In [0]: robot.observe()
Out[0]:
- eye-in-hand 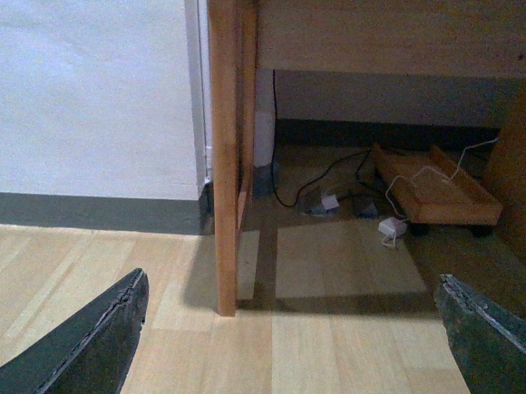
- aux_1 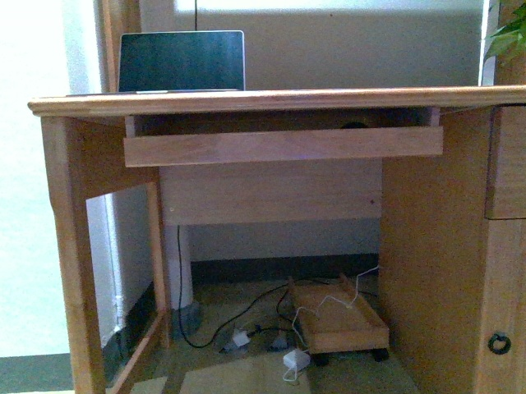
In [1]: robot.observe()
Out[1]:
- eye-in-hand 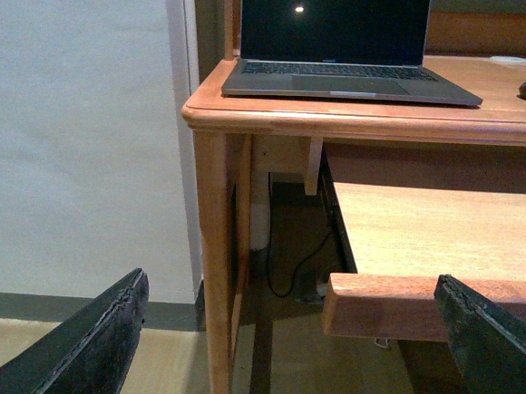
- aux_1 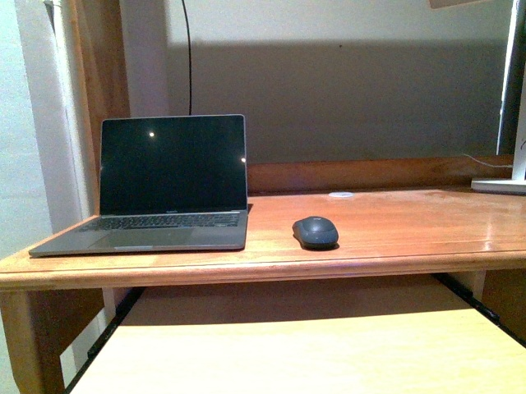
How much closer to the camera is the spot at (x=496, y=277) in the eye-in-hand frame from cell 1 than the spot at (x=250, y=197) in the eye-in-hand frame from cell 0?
83.4 centimetres.
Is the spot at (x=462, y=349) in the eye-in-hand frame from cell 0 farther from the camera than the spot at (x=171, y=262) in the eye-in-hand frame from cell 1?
No.
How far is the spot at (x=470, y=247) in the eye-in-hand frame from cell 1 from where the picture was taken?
31.5 centimetres.
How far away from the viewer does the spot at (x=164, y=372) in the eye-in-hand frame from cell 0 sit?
61.9 centimetres.
